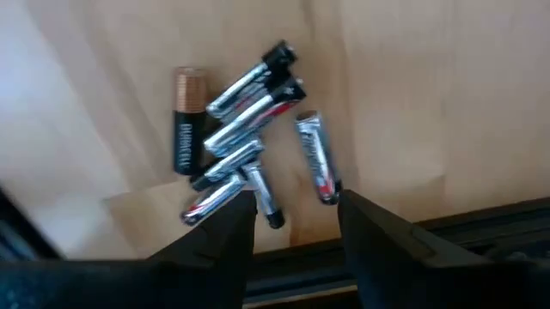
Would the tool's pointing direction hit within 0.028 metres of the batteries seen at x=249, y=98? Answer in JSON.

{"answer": false}

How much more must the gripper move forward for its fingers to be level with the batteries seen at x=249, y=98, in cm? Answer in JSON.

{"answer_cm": 2.3}

